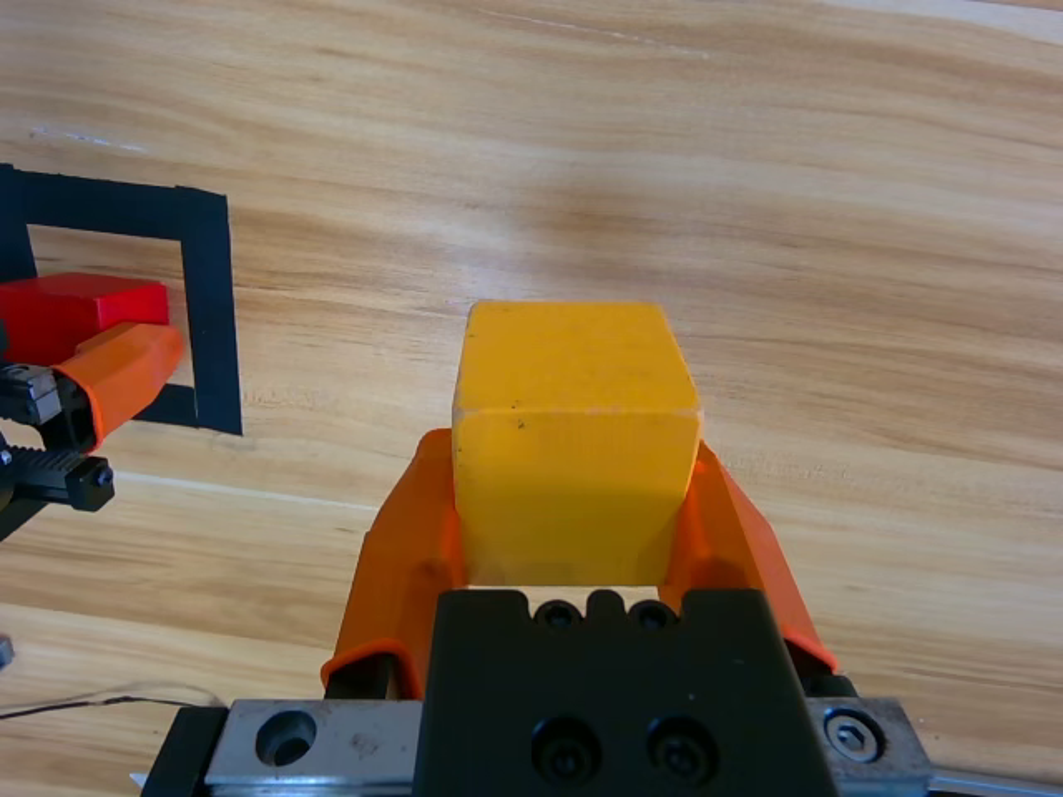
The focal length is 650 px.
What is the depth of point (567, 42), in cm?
21.5
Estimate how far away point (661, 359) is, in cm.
11.4
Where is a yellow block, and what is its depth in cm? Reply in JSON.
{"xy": [577, 414], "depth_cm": 10.2}
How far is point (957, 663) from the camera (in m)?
0.313
